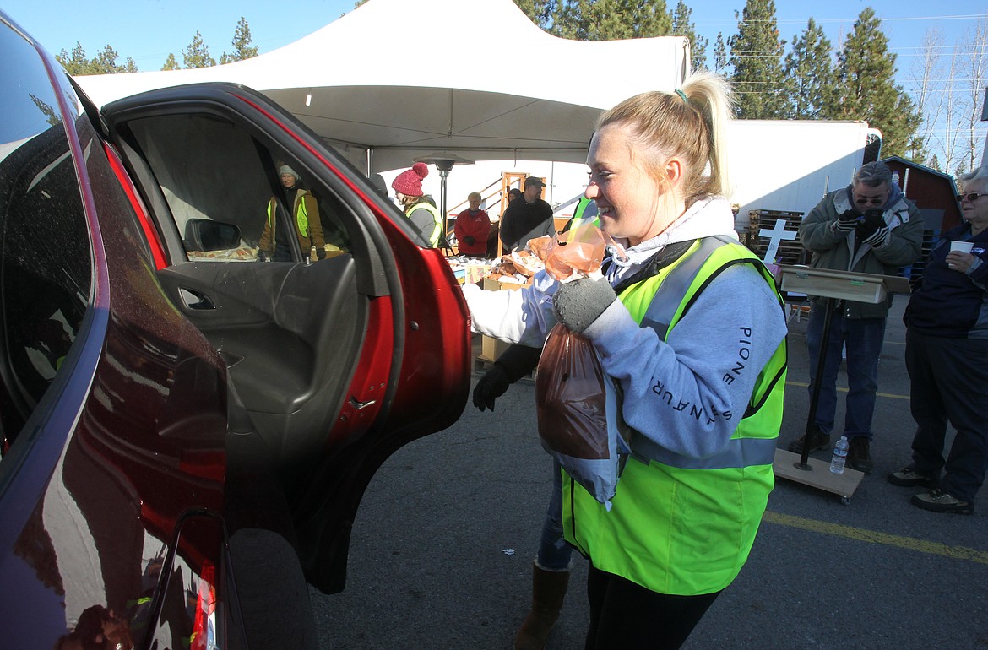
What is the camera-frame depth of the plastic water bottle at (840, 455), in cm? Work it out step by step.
Opposite edges: (844, 436), (835, 473)
Physical size parallel to the image plane ≈ 22.1 cm
Apparent size = √((844 − 835)² + (473 − 436)²) = 38 px
Focal length ≈ 600 px
Depth = focal length × physical size ÷ apparent size = 600 × 22.1 ÷ 38 = 348.9 cm
